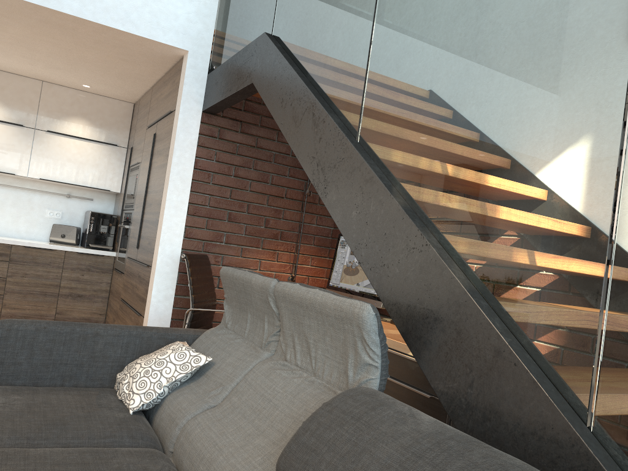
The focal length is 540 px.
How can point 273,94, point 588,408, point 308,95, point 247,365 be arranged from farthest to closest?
point 273,94
point 308,95
point 247,365
point 588,408

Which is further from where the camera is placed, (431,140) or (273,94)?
(273,94)

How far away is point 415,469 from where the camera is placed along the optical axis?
3.50 ft

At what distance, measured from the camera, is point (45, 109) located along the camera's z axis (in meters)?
5.28

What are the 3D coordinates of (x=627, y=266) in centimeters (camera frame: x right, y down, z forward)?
(63, 6, 108)

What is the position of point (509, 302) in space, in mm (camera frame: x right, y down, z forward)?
(477, 162, 1328)

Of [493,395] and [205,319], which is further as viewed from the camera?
[205,319]

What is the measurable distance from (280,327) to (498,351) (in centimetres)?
99

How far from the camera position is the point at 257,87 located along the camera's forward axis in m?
2.96

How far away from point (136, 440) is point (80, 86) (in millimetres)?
4376

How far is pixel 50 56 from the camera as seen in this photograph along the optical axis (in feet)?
14.5

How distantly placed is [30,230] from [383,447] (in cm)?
535

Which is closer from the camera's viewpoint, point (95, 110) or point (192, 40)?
point (192, 40)

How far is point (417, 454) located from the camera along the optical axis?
1101 millimetres

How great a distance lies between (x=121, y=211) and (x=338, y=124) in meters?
3.80

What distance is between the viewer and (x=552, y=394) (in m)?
1.16

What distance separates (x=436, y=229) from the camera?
1598 mm

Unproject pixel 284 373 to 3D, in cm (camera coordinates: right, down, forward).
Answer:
(-10, 48, 187)

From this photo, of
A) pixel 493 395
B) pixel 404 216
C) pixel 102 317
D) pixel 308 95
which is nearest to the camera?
pixel 493 395

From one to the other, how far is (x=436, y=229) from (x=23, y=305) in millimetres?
4620

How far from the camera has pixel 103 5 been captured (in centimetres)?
357

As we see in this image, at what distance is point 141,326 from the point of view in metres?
2.52

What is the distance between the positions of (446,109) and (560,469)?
3.32ft
